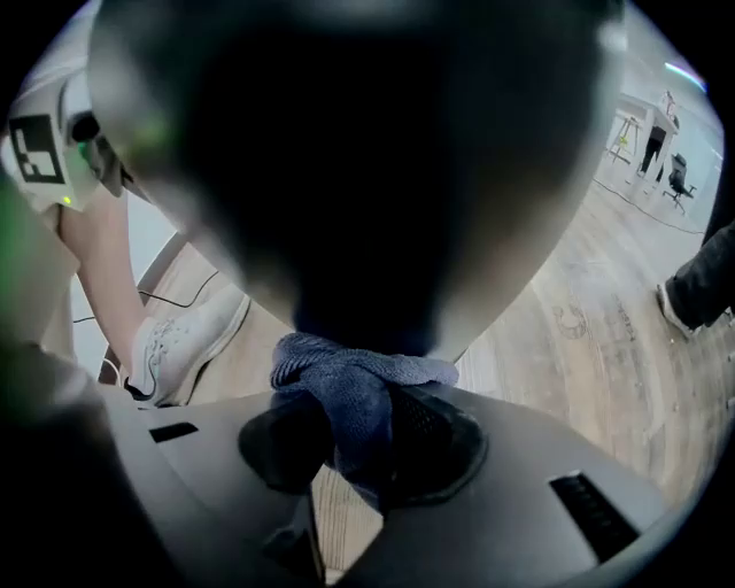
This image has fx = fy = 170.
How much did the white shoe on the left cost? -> Can't tell from the photo.
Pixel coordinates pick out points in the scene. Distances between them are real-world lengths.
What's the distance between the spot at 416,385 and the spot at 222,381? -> 0.319 m
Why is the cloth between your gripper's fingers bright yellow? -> It's not yellow; it's dark blue-grey.
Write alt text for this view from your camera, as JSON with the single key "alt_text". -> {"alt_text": "Fisheye view of a robot gripper holding a piece of fabric above a wood-look floor, with people's legs at both sides."}
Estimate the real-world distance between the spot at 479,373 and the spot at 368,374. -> 0.166 m
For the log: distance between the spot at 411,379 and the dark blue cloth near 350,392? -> 0.034 m
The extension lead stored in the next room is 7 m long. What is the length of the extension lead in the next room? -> The extension lead is 7 m long.
